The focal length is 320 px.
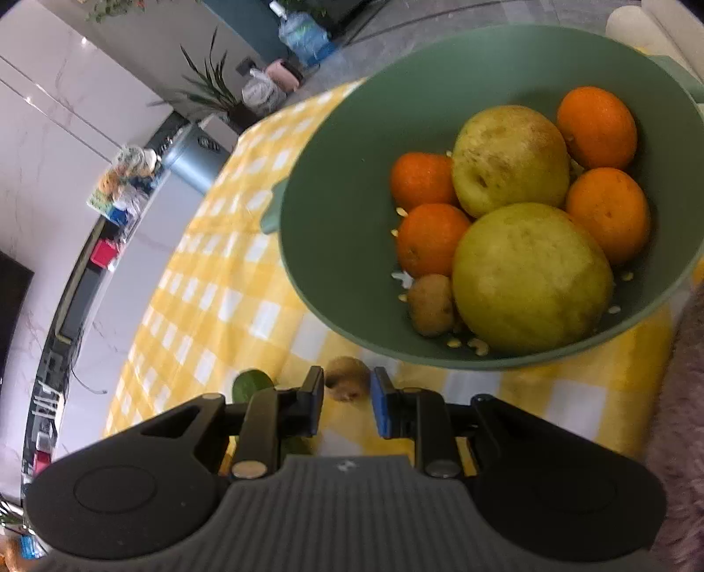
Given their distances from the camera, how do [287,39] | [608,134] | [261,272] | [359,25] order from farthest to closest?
1. [359,25]
2. [287,39]
3. [261,272]
4. [608,134]

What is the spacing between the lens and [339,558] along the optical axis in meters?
0.036

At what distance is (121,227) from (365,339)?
185.1 cm

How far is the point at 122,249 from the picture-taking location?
133.1 cm

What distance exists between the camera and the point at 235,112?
163.8cm

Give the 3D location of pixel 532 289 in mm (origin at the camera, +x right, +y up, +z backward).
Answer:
(60, 2, -94)

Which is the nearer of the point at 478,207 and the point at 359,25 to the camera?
the point at 478,207

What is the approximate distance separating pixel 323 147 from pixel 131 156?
5.844 feet

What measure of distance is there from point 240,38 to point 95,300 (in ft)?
6.418

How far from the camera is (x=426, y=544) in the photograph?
3.8cm

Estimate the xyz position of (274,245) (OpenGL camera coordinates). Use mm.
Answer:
(-65, 45, -293)

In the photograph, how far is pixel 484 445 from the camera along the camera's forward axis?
7.1 cm

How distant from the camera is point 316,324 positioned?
0.220m

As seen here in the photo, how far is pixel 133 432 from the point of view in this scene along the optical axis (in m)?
0.060

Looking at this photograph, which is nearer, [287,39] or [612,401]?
[612,401]

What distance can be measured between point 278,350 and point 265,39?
254.3 cm

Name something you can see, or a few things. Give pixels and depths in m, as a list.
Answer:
- green bowl (352, 198): 0.184 m

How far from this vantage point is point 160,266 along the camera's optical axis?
1444mm
